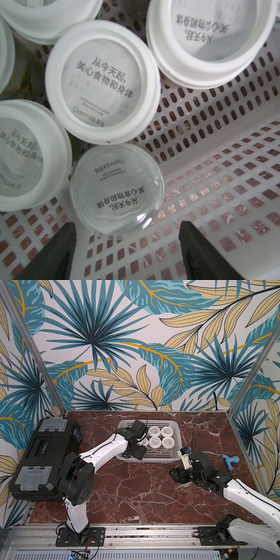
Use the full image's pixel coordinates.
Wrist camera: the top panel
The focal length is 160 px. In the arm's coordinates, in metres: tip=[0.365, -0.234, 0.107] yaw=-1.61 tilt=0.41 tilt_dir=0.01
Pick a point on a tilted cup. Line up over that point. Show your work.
Tilted cup: at (117, 188)
Spot straight below the gripper: (127, 206)
Error right in the picture ≈ -0.009 m
Error up in the picture ≈ 0.013 m
Picture right, in the arm's axes = (cos(yaw), sin(yaw)) = (cos(-1.61), sin(-1.61)) = (-0.039, -0.999)
Picture up, in the arm's axes = (-sin(yaw), cos(yaw)) = (0.999, -0.039)
Move = error right × picture right + error up × picture up = -0.009 × (-0.039, -0.999) + 0.013 × (0.999, -0.039) = (0.013, 0.008) m
New position = tip + move = (0.365, -0.234) + (0.013, 0.008) = (0.378, -0.226) m
Length of the move = √(0.013² + 0.008²) = 0.015 m
Lined up before moving (within 0.02 m)? 0.015 < 0.02, so yes
